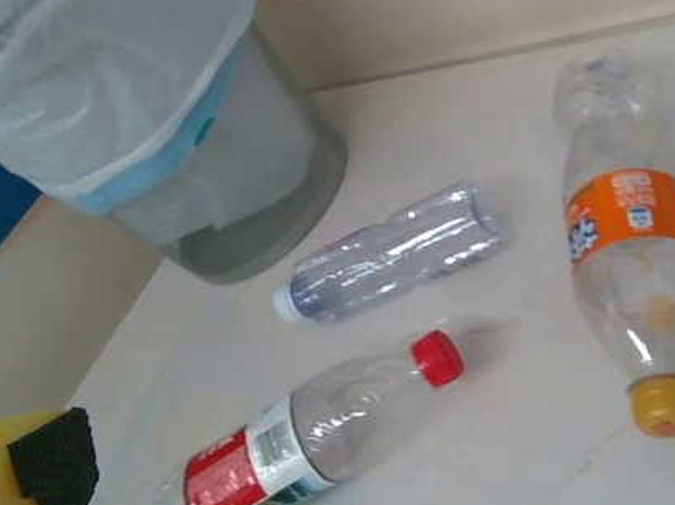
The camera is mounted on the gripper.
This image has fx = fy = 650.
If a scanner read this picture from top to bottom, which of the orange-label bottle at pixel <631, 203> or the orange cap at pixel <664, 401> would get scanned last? the orange cap
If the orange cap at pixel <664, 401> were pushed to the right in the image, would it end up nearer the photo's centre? no
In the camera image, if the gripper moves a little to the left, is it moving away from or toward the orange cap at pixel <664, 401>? away from
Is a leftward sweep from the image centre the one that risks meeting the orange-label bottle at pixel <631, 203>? no
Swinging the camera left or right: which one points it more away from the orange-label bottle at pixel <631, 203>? left
